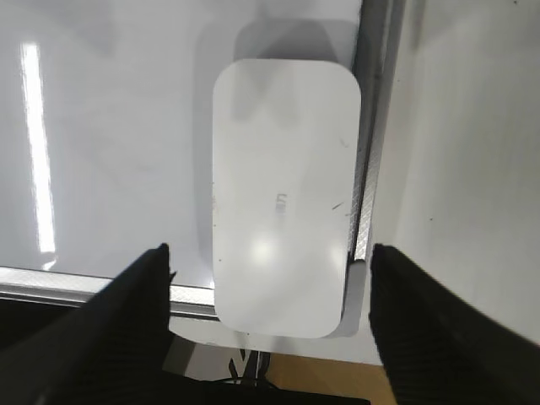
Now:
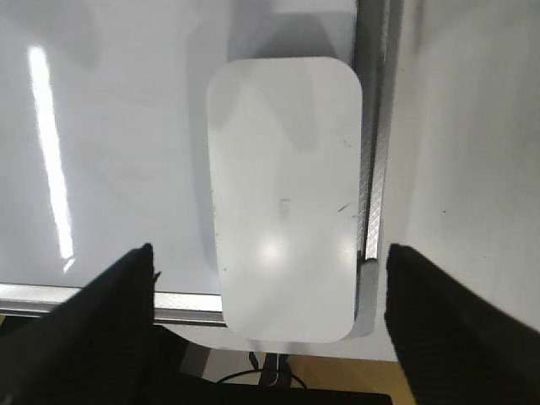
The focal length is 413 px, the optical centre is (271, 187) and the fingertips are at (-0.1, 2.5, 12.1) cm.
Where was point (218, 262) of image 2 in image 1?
[214, 254]
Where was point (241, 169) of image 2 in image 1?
[242, 164]
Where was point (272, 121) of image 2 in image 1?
[274, 120]
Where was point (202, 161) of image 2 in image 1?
[202, 158]
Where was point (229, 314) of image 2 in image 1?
[222, 309]
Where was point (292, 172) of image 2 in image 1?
[291, 170]
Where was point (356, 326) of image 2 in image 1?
[342, 325]
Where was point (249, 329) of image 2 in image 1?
[239, 321]
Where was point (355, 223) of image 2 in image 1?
[347, 222]
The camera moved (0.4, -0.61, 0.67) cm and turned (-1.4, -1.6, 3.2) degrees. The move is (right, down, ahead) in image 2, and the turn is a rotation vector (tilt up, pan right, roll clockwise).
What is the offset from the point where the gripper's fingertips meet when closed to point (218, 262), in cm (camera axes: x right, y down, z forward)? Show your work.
Match in image 1: (214, 254)
Lens distortion: small
Corrected for the turn = (214, 254) rotated by (1.4, 1.6, -3.2) degrees = (229, 246)
Parallax in y = 246 − 262 = -16 px
Pixels from centre = 246 − 187 = 59 px
Depth = (focal length × move down − pixels from centre × move ahead) / parallax = (413 × (-0.61) − 59 × 0.67) / (-16) = (-251.93 − 39.53) / (-16) = -291.46 / (-16) = 18.2 cm
Right of the camera = (x − centre x) × depth / focal length = (218 − 271) × 18.2 / 413 = -2.3 cm
Down from the camera = (y − centre y) × depth / focal length = (262 − 187) × 18.2 / 413 = 3.3 cm
From the fingertips = (right, down, depth) − fingertips = (-2.3, 3.3, 18.2) − (-0.1, 2.5, 12.1) = (-2.2, 0.8, 6.1) cm
Between the fingers? no
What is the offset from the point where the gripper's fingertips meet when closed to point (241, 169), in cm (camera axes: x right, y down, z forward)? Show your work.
Match in image 1: (242, 164)
Lens distortion: small
Corrected for the turn = (242, 164) rotated by (1.4, 1.6, -3.2) degrees = (252, 155)
Parallax in y = 155 − 169 = -14 px
Pixels from centre = 155 − 187 = -32 px
Depth = (focal length × move down − pixels from centre × move ahead) / parallax = (413 × (-0.61) − (-32) × 0.67) / (-14) = (-251.93 − (-21.44)) / (-14) = -230.49 / (-14) = 16.5 cm
Right of the camera = (x − centre x) × depth / focal length = (241 − 271) × 16.5 / 413 = -1.2 cm
Down from the camera = (y − centre y) × depth / focal length = (169 − 187) × 16.5 / 413 = -0.7 cm
From the fingertips = (right, down, depth) − fingertips = (-1.2, -0.7, 16.5) − (-0.1, 2.5, 12.1) = (-1.1, -3.2, 4.4) cm
Between the fingers? no
